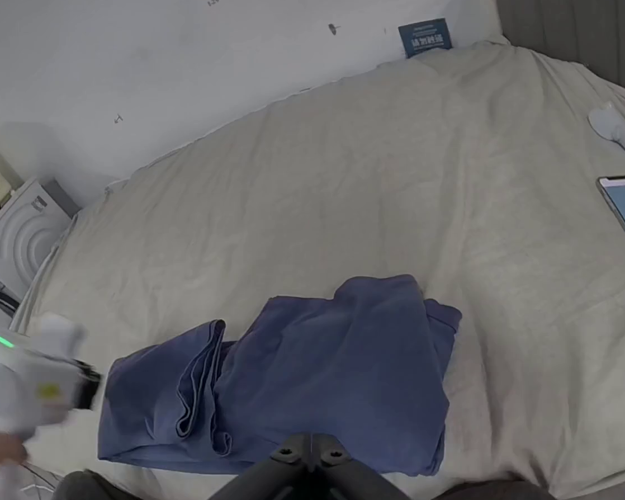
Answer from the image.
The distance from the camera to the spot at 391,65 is 930 millimetres.
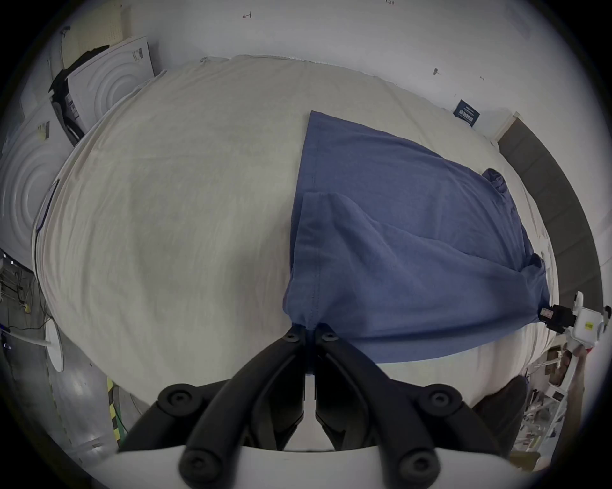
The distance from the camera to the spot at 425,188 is 222 millimetres.
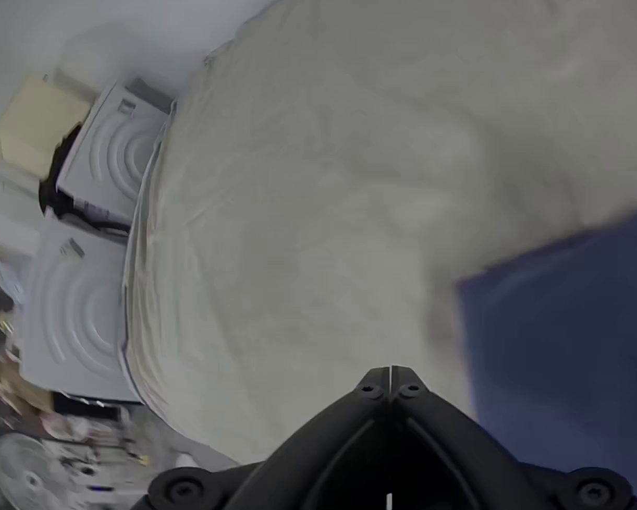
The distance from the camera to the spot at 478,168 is 142 millimetres.
